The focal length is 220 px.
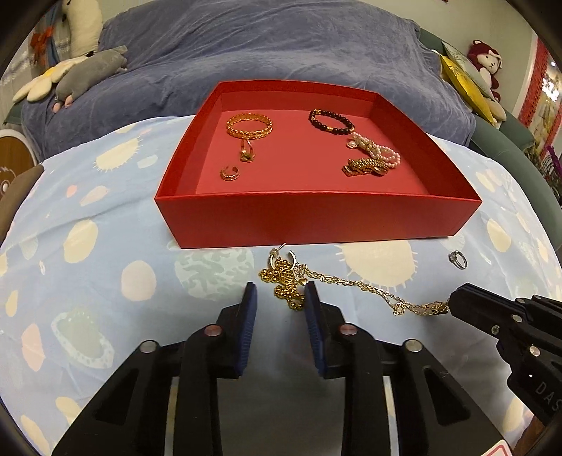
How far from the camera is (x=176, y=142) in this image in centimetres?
21.9

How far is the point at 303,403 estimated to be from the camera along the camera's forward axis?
8.9 centimetres

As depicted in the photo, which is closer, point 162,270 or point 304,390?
point 304,390

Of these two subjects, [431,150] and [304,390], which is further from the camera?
[431,150]

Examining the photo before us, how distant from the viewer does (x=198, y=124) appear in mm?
171

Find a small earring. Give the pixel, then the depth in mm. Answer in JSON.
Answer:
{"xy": [281, 254], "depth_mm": 141}

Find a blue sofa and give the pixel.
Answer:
(281,46)

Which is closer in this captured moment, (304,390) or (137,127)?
(304,390)

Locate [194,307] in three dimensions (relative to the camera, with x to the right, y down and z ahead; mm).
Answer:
(-52, 42, 116)

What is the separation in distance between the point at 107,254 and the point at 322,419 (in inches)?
7.18

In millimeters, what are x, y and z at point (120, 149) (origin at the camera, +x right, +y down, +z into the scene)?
(-209, -111, 208)

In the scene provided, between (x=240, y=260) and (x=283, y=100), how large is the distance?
24.9 centimetres

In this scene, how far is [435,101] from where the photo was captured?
0.64m

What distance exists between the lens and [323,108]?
11.04 inches

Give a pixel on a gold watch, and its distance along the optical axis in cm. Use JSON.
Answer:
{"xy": [365, 167], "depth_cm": 19.7}

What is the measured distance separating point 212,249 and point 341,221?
8.5 centimetres

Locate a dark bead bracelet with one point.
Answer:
(331, 121)

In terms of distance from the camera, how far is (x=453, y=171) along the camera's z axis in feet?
0.50

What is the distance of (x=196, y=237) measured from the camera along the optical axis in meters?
0.13

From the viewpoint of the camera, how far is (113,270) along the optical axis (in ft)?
0.40

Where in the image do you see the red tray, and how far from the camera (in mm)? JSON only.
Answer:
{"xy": [316, 218], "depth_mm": 125}

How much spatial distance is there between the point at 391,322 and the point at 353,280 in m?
0.04

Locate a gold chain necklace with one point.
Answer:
[355,282]
